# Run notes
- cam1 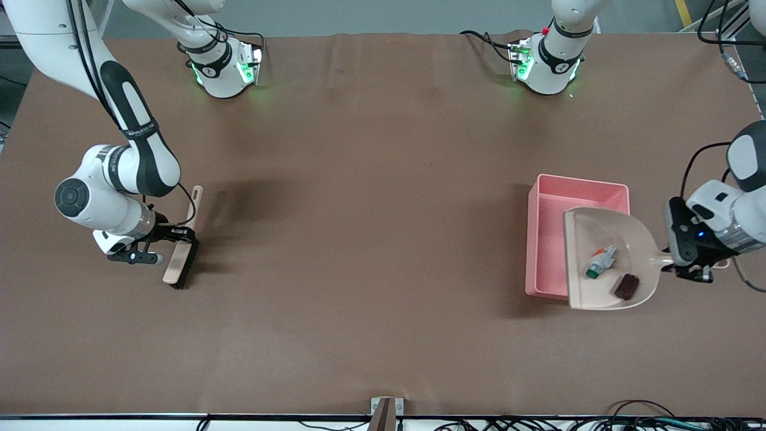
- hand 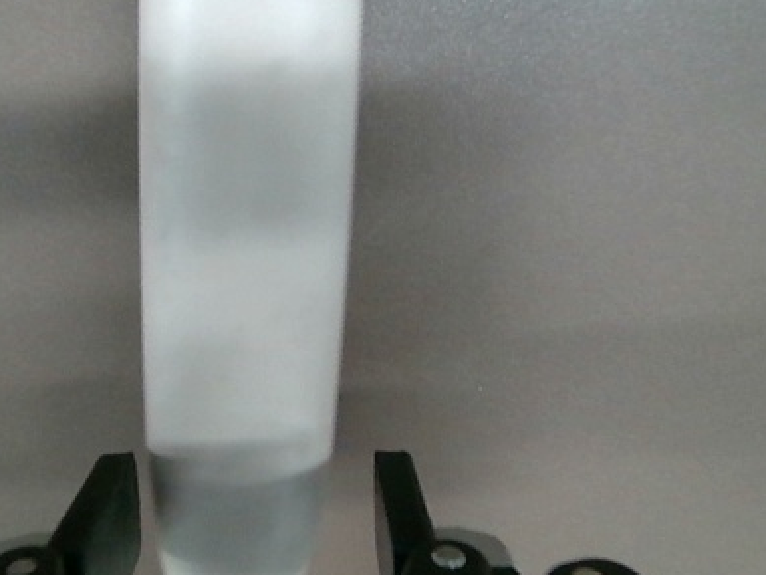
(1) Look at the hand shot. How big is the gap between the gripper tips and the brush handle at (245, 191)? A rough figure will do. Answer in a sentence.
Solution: The gap is 7 centimetres.
